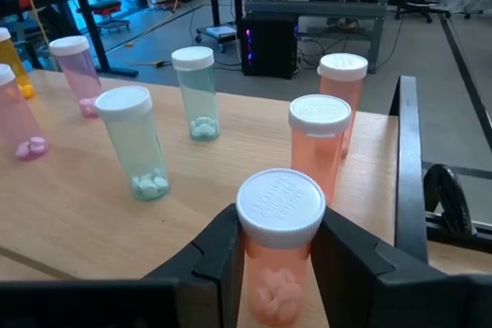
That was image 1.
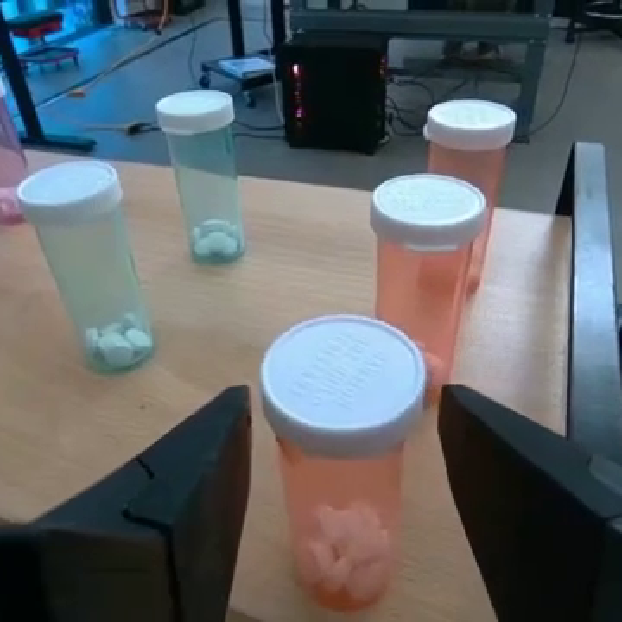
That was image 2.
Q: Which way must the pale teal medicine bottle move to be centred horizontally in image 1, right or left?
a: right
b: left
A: a
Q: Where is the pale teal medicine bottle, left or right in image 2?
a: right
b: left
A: b
